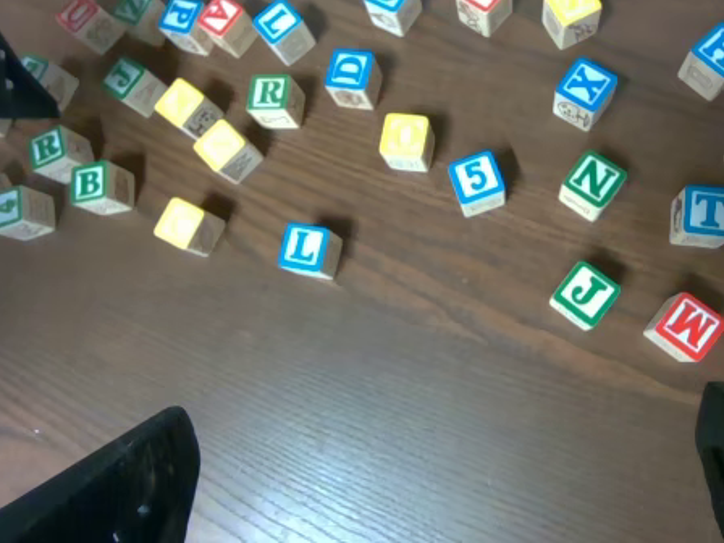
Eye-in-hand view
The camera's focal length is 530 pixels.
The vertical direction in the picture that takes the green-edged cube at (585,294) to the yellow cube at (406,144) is up.
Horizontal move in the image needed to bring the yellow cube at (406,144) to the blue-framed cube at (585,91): right.
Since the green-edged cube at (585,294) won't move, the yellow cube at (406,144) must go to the right in the image to meet it.
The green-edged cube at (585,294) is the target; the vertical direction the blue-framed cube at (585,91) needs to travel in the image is down.
